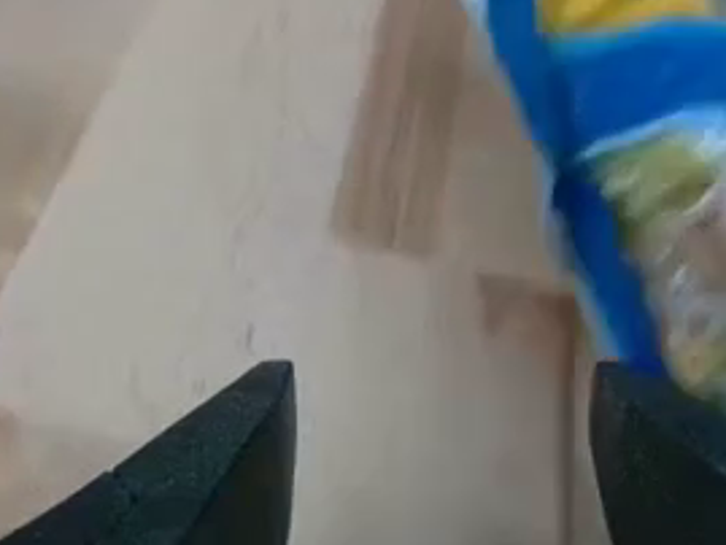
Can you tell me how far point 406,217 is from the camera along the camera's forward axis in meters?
0.150

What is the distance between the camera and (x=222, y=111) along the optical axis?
0.515ft

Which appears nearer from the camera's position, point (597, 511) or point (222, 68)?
point (597, 511)

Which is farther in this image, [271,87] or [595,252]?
[271,87]

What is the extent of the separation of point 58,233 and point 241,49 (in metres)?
0.055

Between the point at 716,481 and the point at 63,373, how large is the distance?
8.5 cm

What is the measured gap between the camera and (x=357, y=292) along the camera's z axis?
139 millimetres

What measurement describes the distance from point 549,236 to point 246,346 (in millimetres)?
58

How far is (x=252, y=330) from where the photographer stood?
0.131 metres

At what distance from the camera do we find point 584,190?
0.134m

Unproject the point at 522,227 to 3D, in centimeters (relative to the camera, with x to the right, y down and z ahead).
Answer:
(2.8, -0.8, 15.4)

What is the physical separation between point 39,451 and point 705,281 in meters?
0.093

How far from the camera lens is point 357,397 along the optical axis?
128mm

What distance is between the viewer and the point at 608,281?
0.422 ft

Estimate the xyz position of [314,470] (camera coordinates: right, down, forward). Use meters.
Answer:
(-0.007, 0.027, 0.120)

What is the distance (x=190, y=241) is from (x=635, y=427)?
7.6cm

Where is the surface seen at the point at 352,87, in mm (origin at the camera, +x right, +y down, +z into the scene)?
(-2, -36, 167)

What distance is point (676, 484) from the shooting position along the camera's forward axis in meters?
0.083

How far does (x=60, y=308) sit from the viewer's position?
0.127 metres

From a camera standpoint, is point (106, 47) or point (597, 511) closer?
point (597, 511)
